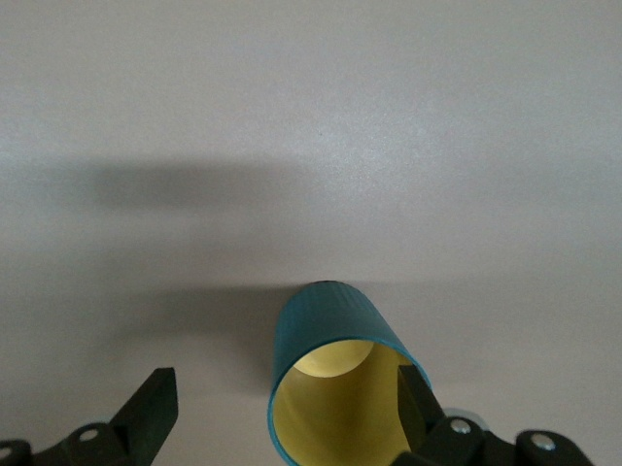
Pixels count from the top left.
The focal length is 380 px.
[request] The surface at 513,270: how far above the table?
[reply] Around 0 mm.
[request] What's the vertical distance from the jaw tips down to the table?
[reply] Around 101 mm.
